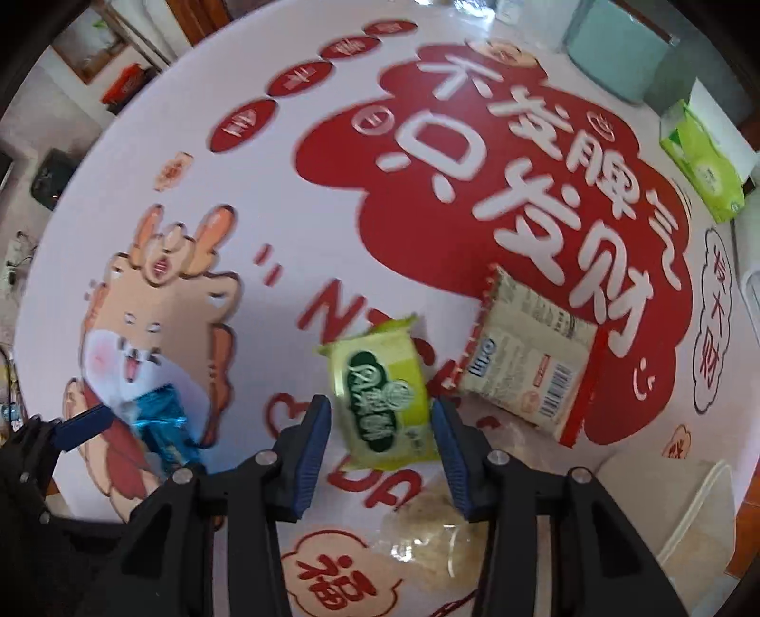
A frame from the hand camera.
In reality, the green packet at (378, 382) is 3.8 cm wide.
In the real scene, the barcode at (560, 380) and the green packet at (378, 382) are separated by 8.9 cm, point to point.
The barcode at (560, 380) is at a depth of 12.1 cm.
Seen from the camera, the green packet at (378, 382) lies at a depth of 11.9 cm.
